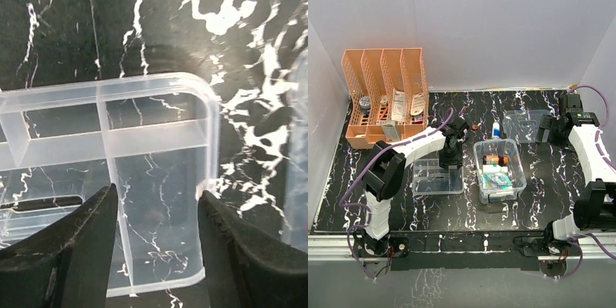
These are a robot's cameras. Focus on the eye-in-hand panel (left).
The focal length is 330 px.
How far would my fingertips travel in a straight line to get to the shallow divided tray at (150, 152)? 4.2 cm
